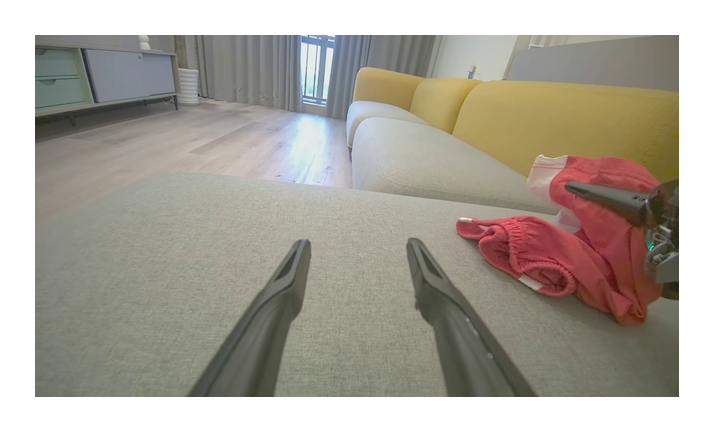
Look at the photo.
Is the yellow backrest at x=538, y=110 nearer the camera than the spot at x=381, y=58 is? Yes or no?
yes

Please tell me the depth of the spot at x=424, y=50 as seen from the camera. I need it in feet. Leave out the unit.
10.2

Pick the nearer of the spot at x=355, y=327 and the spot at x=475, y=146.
spot at x=355, y=327

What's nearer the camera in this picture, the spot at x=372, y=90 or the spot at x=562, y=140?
spot at x=562, y=140

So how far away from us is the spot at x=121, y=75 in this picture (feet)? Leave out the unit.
5.4

